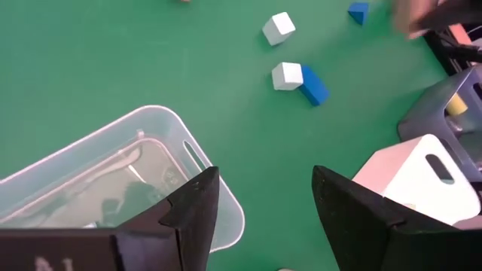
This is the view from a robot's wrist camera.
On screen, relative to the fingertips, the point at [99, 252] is lower.
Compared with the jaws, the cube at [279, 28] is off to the right.
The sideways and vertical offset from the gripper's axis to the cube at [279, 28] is 3.9 cm right and 8.3 cm up.
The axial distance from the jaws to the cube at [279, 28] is 27.0 cm.
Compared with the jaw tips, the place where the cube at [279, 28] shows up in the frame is higher.
